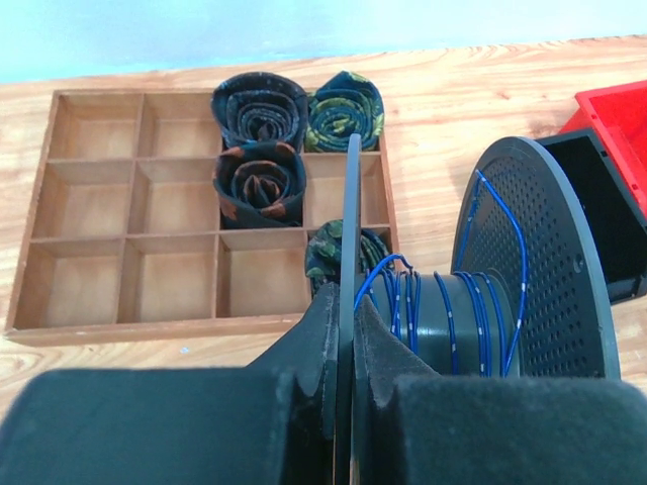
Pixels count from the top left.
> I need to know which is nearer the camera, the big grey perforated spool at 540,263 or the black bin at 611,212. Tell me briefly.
The nearer one is the big grey perforated spool.
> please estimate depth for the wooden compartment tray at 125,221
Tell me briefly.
The wooden compartment tray at 125,221 sits about 42.2cm away.
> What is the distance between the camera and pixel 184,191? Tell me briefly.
I'd estimate 48.4cm.
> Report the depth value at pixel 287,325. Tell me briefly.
Roughly 40.9cm.
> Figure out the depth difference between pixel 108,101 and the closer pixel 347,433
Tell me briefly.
Pixel 108,101 is farther by 39.3cm.
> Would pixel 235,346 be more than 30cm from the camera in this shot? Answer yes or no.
Yes
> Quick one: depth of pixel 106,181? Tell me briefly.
Pixel 106,181 sits about 47.7cm away.
